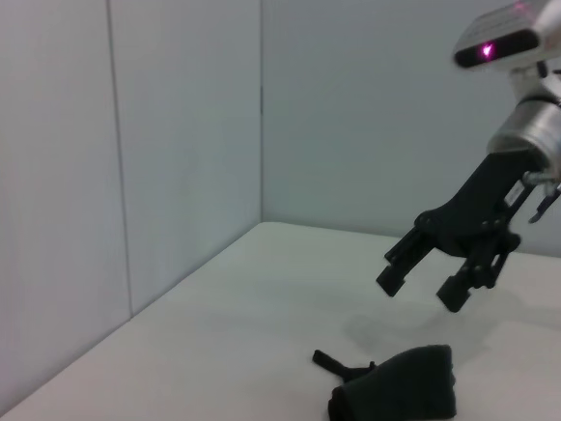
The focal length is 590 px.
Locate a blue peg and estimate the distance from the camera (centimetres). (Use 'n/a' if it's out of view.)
n/a
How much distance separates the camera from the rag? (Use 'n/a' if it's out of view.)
I'd say 49.1cm.
